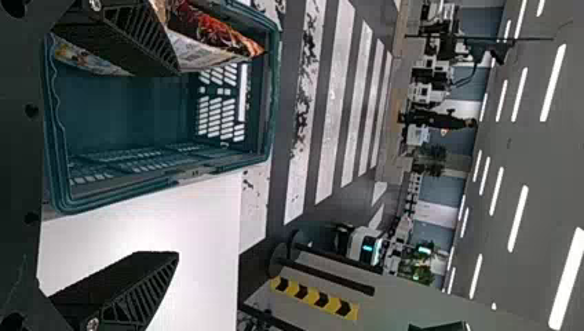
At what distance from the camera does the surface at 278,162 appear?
~245.2 centimeters

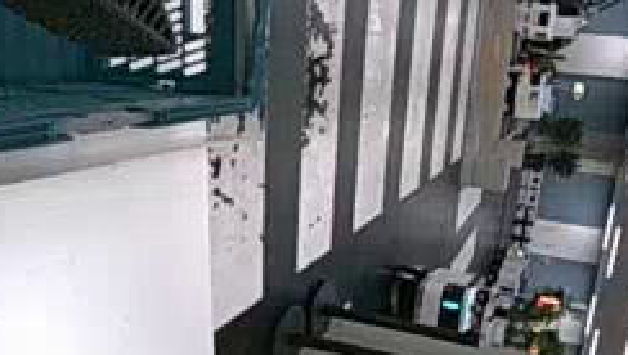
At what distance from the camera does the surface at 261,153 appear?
~229.8 centimeters

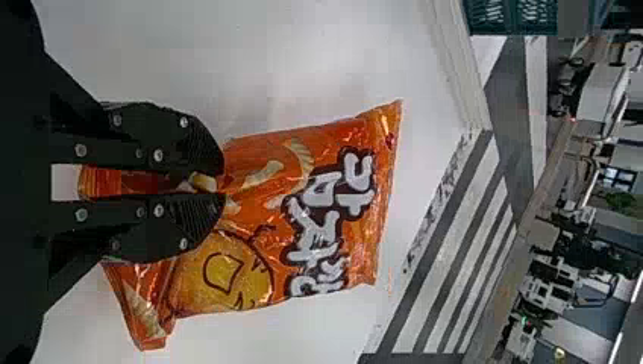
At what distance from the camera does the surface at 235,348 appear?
~32.8 centimeters

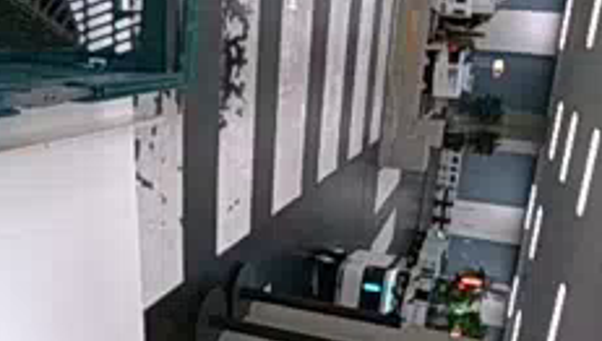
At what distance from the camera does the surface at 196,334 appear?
~255.5 centimeters

